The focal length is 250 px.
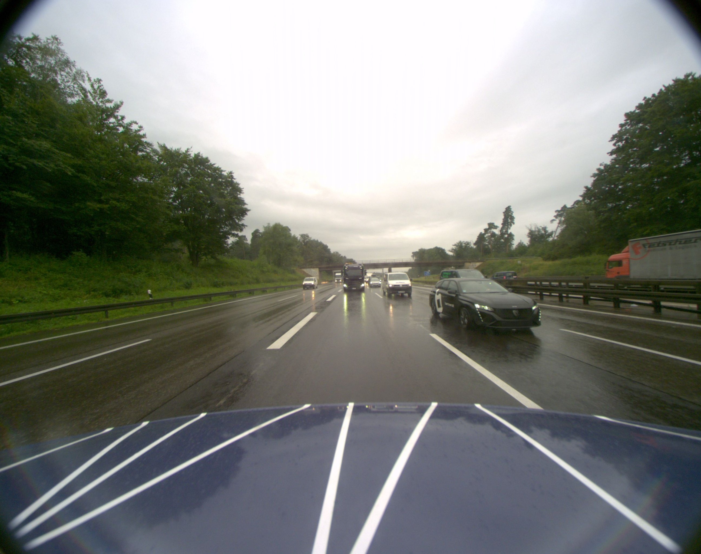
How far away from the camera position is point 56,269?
47.9ft

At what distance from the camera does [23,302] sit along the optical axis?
10.9 m

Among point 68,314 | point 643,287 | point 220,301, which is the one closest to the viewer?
point 643,287

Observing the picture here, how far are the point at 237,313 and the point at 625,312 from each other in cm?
1697

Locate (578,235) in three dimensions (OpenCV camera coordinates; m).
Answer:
(47.38, -9.16, 51.42)

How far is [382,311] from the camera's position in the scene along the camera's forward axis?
11766 millimetres

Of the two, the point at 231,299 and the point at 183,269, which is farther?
the point at 183,269

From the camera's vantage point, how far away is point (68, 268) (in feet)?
50.0

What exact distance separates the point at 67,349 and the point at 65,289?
10251 mm

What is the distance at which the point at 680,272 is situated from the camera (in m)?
17.1

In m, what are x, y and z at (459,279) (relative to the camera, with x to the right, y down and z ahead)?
(7.33, -0.04, 16.84)

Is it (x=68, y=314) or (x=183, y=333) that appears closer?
(x=183, y=333)

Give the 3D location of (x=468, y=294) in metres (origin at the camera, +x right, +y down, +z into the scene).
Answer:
(4.12, 0.53, 8.68)

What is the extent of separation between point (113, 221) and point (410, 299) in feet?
75.8

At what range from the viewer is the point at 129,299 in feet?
49.5

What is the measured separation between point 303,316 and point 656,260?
26650 millimetres

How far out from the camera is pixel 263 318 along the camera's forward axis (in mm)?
10903

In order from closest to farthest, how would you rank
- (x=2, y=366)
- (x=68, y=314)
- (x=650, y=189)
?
(x=2, y=366)
(x=68, y=314)
(x=650, y=189)

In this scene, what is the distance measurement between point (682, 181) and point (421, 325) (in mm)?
49667

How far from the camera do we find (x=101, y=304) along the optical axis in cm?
1330

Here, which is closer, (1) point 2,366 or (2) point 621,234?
(1) point 2,366

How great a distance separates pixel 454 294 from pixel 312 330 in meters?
4.69

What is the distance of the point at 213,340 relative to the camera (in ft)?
23.2
